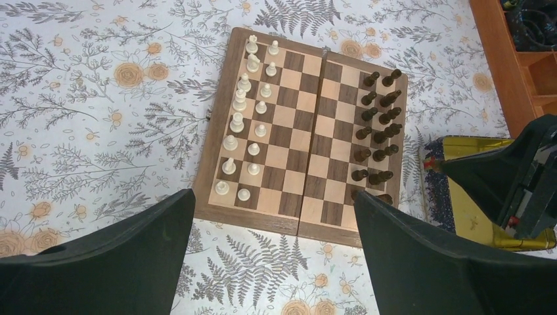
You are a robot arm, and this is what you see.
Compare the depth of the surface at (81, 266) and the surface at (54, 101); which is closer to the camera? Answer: The surface at (81, 266)
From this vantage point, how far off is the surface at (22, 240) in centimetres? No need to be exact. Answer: 34 centimetres
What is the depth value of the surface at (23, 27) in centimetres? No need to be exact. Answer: 39 centimetres
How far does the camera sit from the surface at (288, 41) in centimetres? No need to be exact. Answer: 44 centimetres
